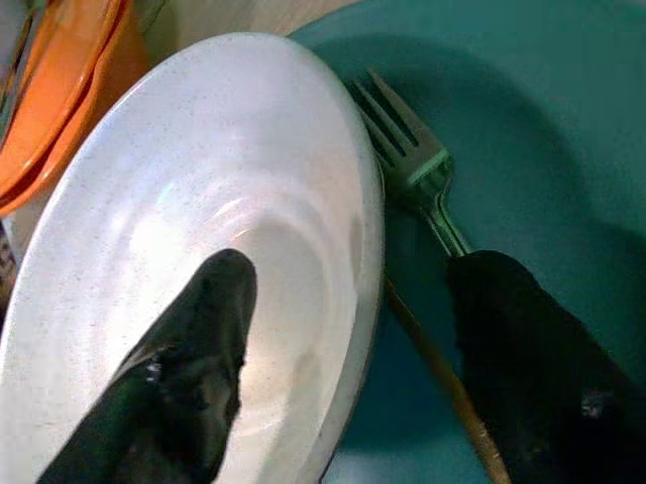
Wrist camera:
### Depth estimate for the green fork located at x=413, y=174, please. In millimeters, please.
122 millimeters.

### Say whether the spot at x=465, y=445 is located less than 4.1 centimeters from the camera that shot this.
Nope.

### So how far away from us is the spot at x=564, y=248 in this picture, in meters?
0.10 meters.

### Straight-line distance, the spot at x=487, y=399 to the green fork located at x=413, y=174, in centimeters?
7 centimeters.

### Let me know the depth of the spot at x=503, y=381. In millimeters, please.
72 millimeters.

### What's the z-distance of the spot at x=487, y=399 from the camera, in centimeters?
8 centimeters.

